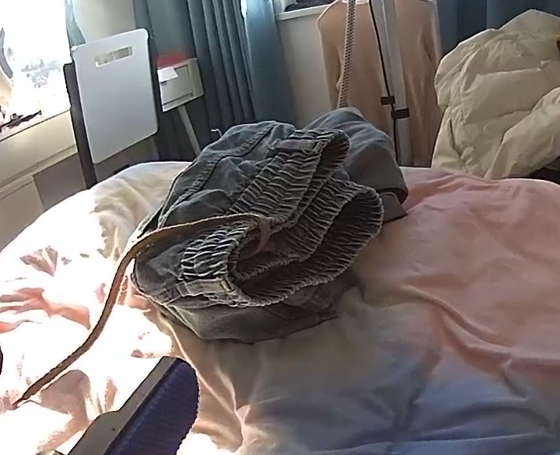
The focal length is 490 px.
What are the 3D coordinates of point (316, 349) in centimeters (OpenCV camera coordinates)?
(2.6, 9.3, 36.1)

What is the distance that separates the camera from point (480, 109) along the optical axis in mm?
932

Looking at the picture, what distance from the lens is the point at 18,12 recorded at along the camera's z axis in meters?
1.522

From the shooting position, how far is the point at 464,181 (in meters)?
0.527

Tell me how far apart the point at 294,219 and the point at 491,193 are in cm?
23.7

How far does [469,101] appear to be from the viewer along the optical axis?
0.947m

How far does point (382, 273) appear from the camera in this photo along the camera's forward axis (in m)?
0.416

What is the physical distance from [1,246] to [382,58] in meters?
1.221

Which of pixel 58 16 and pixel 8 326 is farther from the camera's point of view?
pixel 58 16

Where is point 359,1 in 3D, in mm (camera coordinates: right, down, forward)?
(211, -673, 1307)

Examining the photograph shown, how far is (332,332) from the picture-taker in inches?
14.83

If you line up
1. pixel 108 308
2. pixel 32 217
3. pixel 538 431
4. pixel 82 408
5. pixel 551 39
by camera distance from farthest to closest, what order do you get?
pixel 32 217 → pixel 551 39 → pixel 108 308 → pixel 82 408 → pixel 538 431

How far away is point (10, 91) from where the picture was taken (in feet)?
5.019

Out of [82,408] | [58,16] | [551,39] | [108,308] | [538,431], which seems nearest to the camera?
[538,431]

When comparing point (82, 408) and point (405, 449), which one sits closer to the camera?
point (405, 449)

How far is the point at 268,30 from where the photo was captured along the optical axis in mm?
1718

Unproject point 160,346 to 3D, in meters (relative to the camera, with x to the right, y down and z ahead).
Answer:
(-0.110, 0.104, 0.412)

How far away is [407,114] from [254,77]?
694 mm

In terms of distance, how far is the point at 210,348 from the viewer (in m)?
0.388

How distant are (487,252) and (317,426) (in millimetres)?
225

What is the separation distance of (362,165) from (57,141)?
1.236 m

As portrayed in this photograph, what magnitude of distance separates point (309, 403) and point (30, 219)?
4.317 ft

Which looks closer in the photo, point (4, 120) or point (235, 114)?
point (4, 120)
